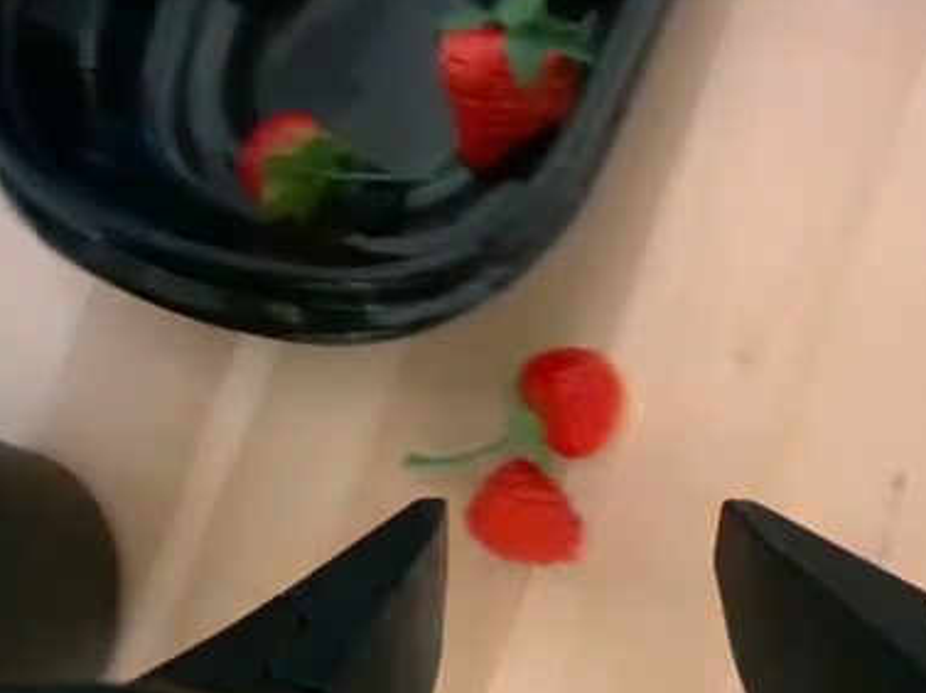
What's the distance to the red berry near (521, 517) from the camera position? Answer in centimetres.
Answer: 17.8 centimetres
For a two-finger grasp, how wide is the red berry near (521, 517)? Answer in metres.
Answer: 0.026 metres
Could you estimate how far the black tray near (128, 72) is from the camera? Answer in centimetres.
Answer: 20.9 centimetres
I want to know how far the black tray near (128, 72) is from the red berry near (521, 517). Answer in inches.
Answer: 6.2 inches
